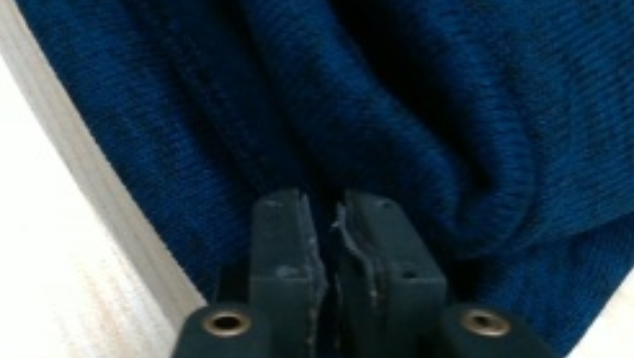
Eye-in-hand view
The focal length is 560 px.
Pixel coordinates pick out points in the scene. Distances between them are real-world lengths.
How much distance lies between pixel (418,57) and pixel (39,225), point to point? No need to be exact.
~3 inches

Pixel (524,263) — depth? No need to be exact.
4 inches, roughly.

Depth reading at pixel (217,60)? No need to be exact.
Its depth is about 5 inches.

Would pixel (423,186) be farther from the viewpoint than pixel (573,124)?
no

